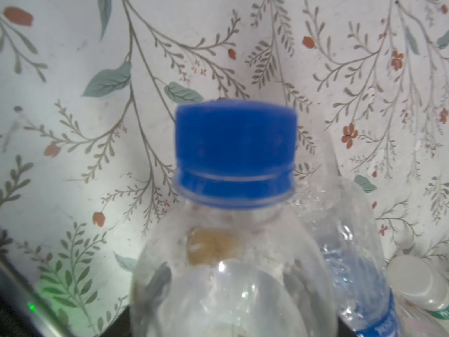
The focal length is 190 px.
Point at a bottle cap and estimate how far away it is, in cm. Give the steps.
Pixel: (414, 279)
Endpoints: (408, 300), (430, 266)
Apparent size = √((430 − 408)² + (300 − 266)²) = 40 px
Real size ≈ 3.8 cm
Depth = focal length × real size / apparent size = 190 × 3.8 / 40 = 18.1 cm
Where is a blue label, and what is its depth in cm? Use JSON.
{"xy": [389, 321], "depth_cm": 11.3}
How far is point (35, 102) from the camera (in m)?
0.101
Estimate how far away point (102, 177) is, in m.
0.116
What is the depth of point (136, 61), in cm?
11.1
